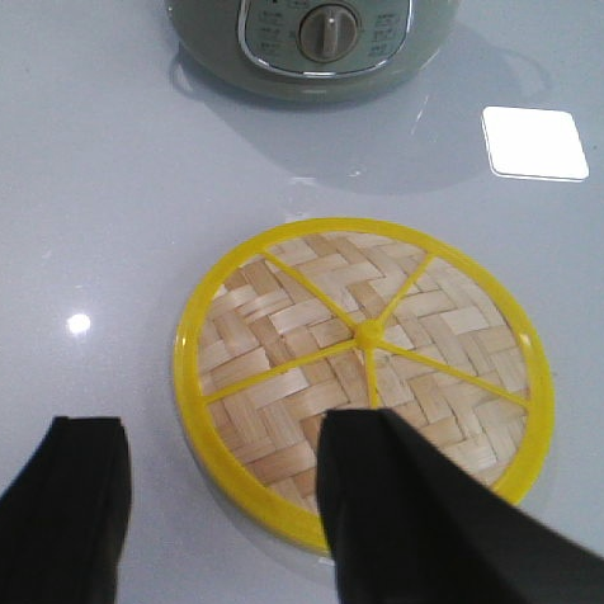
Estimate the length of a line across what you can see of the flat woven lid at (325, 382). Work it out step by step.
Real size ≈ 22.1 cm
Edge pixels: (181, 417), (535, 332)
Size in pixels = √((535 - 181)² + (417 - 332)²) = 364 px
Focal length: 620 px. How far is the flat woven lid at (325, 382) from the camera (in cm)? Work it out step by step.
Depth = focal length · real size / size in pixels = 620 · 22.1 / 364 = 37.6 cm
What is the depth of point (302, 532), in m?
0.317
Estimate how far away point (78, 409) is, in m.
0.373
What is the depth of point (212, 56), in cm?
49.1
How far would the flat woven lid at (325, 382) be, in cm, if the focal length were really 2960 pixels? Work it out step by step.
Depth = focal length · real size / size in pixels = 2960 · 22.1 / 364 = 179.7 cm
